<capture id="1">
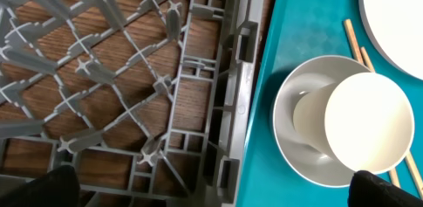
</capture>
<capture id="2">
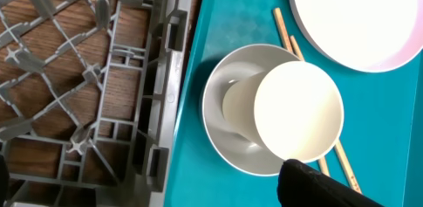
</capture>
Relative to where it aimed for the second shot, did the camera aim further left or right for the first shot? left
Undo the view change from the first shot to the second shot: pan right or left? left
